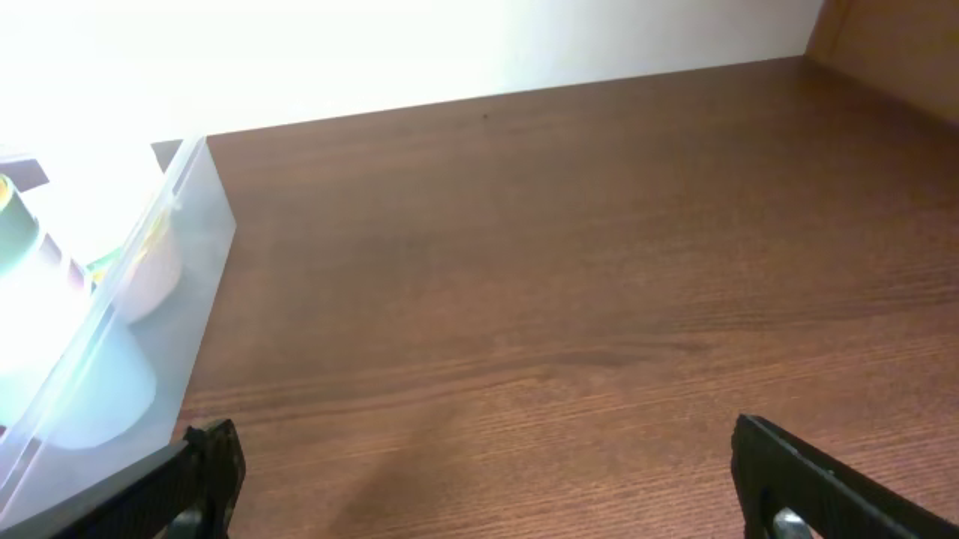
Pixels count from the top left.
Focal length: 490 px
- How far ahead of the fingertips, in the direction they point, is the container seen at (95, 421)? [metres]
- 0.090 m
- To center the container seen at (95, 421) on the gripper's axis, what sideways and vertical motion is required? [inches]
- Left 6.6 in and down 3.1 in
